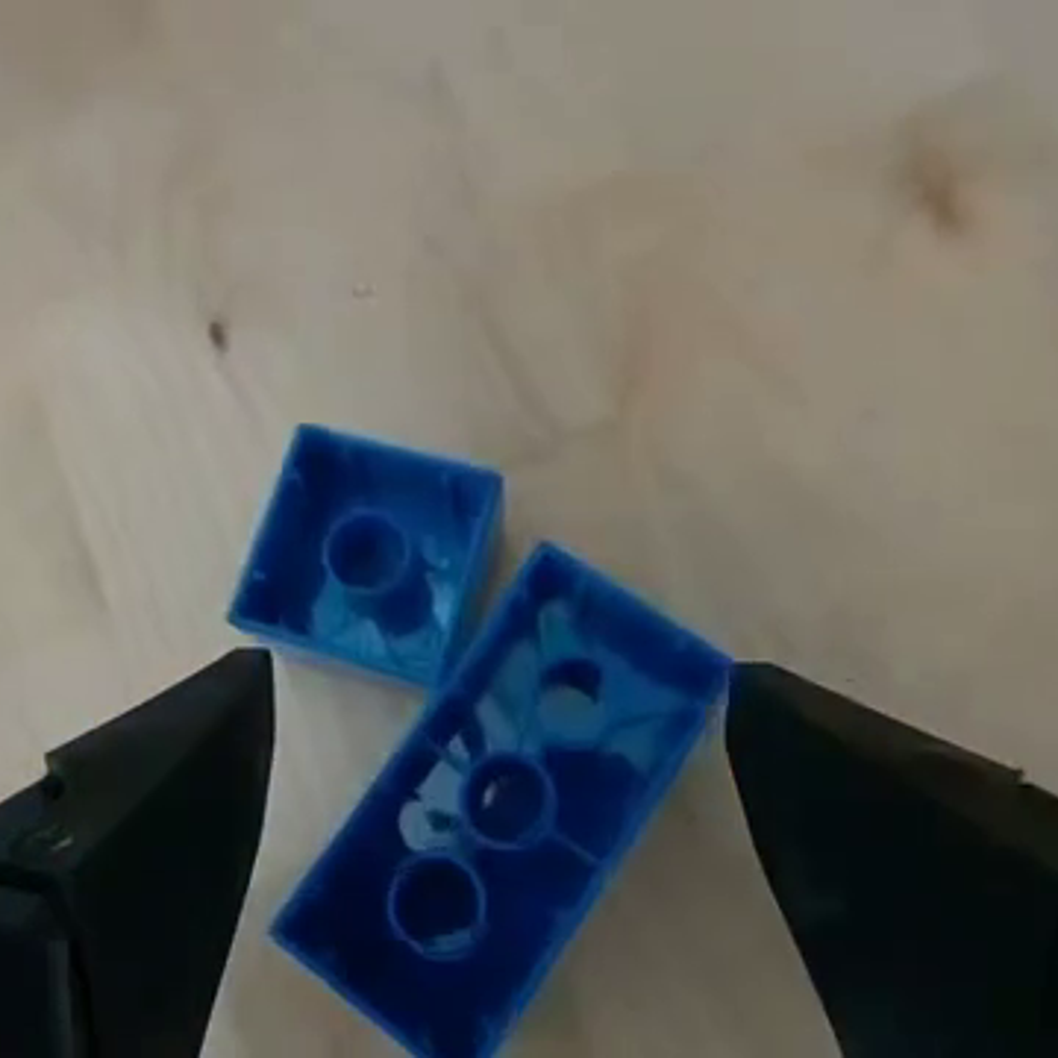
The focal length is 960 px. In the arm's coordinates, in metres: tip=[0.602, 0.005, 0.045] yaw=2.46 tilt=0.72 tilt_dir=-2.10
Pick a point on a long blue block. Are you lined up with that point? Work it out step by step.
Long blue block: at (495, 809)
Spot straight below the gripper: (527, 730)
Offset right in the picture: about -0.005 m
Offset up in the picture: about -0.009 m
Picture right, in the arm's axes = (cos(yaw), sin(yaw)) = (cos(2.46), sin(2.46)) = (-0.777, 0.630)
Picture up, in the arm's axes = (-sin(yaw), cos(yaw)) = (-0.630, -0.777)
Move = offset right * picture right + offset up * picture up = -0.005 * (-0.777, 0.630) + (-0.009) * (-0.630, -0.777) = (0.010, 0.004) m
New position = tip + move = (0.602, 0.005) + (0.010, 0.004) = (0.612, 0.009) m
Distance to move = sqrt(0.010^2 + 0.004^2) = 0.011 m
Lined up (within 0.02 m)? 0.011 < 0.02, so yes
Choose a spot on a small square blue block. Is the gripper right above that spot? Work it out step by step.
Small square blue block: at (362, 551)
Spot straight below the gripper: (527, 730)
Offset right in the picture: about -0.023 m
Offset up in the picture: about 0.027 m
Picture right, in the arm's axes = (cos(yaw), sin(yaw)) = (cos(2.46), sin(2.46)) = (-0.777, 0.630)
Picture up, in the arm's axes = (-sin(yaw), cos(yaw)) = (-0.630, -0.777)
Move = offset right * picture right + offset up * picture up = -0.023 * (-0.777, 0.630) + 0.027 * (-0.630, -0.777) = (0.001, -0.035) m
New position = tip + move = (0.602, 0.005) + (0.001, -0.035) = (0.603, -0.030) m
Distance to move = sqrt(0.001^2 + (-0.035)^2) = 0.035 m
Lined up (within 0.02 m)? 0.035 >= 0.02, so no
